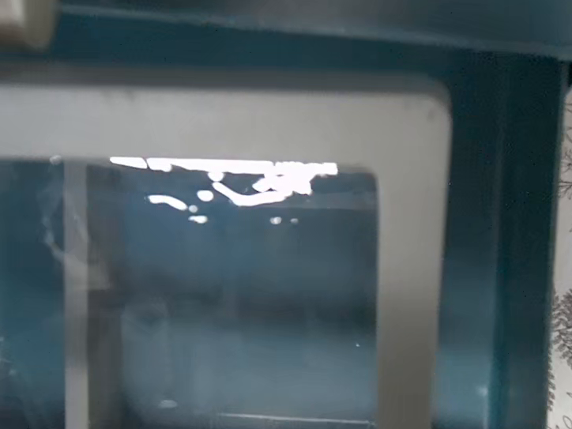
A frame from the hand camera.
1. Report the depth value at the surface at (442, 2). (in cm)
Its depth is about 9.0 cm.
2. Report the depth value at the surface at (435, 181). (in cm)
Its depth is about 6.5 cm.
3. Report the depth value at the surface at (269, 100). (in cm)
Its depth is about 6.6 cm.
